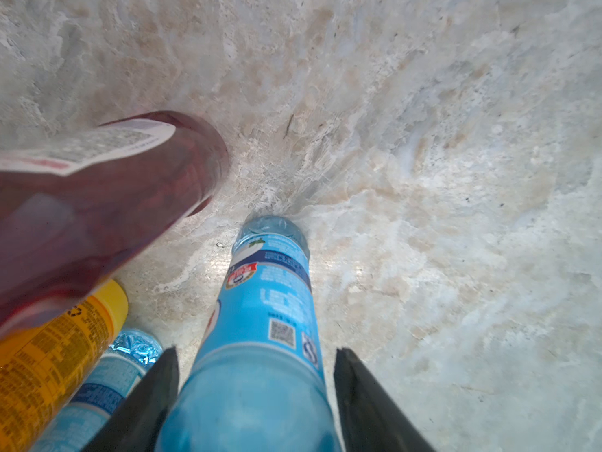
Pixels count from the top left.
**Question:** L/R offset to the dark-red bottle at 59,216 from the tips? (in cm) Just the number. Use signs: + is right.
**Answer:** -4.3

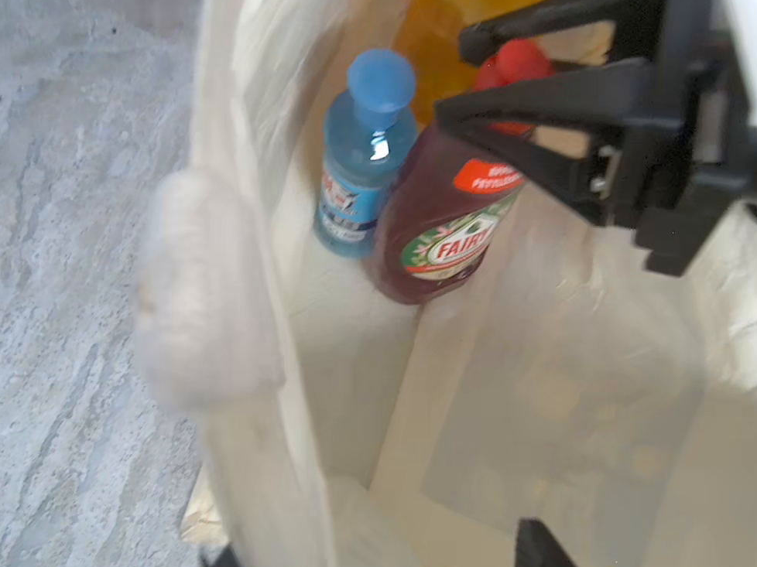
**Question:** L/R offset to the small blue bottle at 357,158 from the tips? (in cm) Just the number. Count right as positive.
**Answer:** -2.0

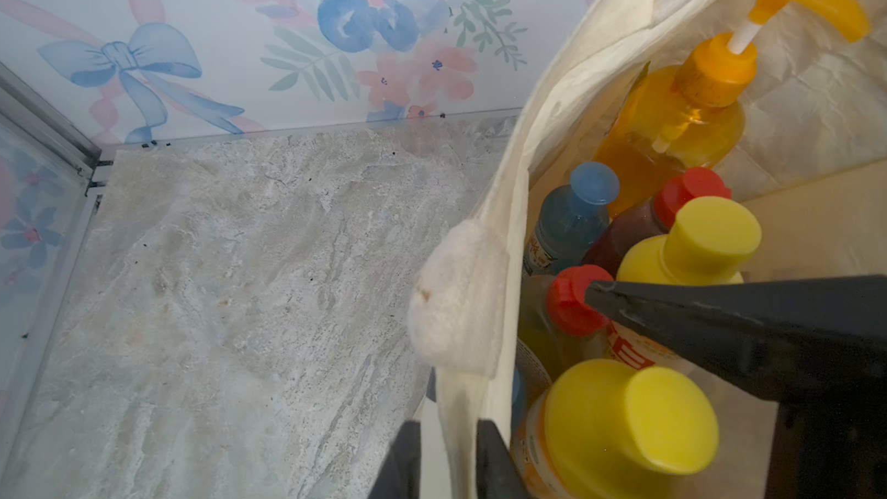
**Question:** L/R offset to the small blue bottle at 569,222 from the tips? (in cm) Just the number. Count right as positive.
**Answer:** 8.4

